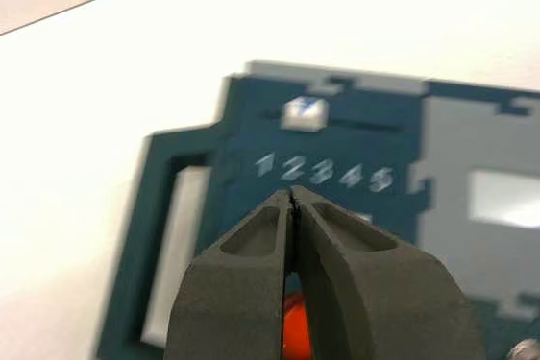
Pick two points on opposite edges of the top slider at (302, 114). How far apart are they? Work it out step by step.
True span ≈ 2.5 cm
Edge pixels: (282, 114), (328, 114)
Apparent span = 328 - 282 = 46 px
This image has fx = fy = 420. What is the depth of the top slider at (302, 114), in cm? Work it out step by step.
Distance from the camera = focal length × true span / apparent span = 420 × 2.5 / 46 = 22.8 cm
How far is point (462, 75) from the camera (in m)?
0.32
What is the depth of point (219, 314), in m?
0.07
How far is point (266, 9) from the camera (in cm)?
36.1
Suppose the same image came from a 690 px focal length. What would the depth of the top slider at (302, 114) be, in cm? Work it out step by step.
Distance from the camera = focal length × true span / apparent span = 690 × 2.5 / 46 = 37.5 cm
